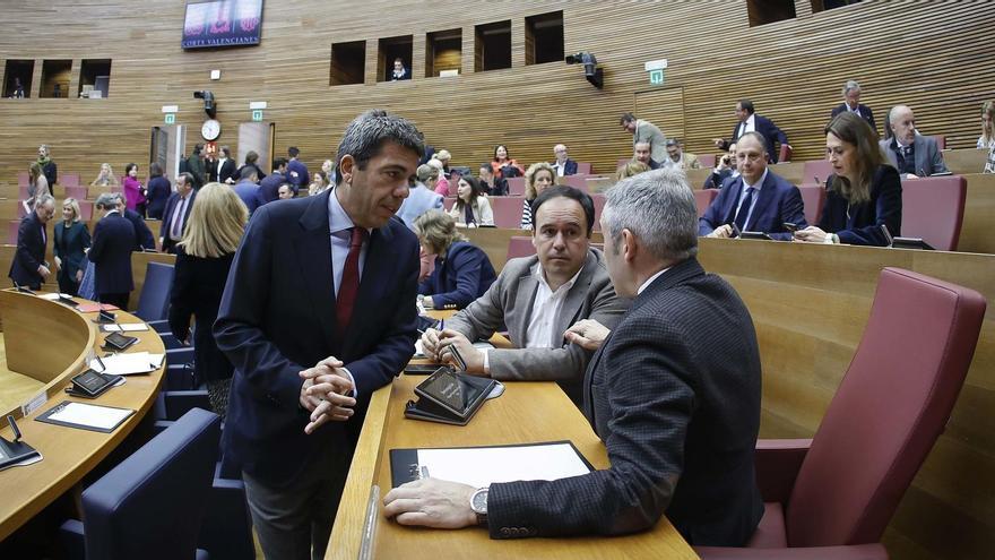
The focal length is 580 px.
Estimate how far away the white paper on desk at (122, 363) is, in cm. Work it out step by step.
Edges: (88, 365), (164, 361)
Physical span ~ 31.6 cm
Apparent span = sqrt((164 - 88)**2 + (365 - 361)**2) = 76 px
Distance from the camera = focal length * physical span / apparent span = 580 * 31.6 / 76 = 241.2 cm
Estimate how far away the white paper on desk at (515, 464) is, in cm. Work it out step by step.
Edges: (419, 473), (588, 464)
Physical span ~ 31.4 cm
Apparent span = sqrt((588 - 419)**2 + (473 - 464)**2) = 169 px
Distance from the camera = focal length * physical span / apparent span = 580 * 31.4 / 169 = 107.8 cm
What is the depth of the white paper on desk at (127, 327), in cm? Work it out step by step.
Edges: (100, 328), (148, 326)
Physical span ~ 26.6 cm
Apparent span = sqrt((148 - 100)**2 + (328 - 326)**2) = 48 px
Distance from the camera = focal length * physical span / apparent span = 580 * 26.6 / 48 = 321.4 cm
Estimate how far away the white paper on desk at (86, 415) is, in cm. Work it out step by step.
Edges: (39, 419), (134, 412)
Physical span ~ 29.5 cm
Apparent span = sqrt((134 - 39)**2 + (419 - 412)**2) = 95 px
Distance from the camera = focal length * physical span / apparent span = 580 * 29.5 / 95 = 180.1 cm
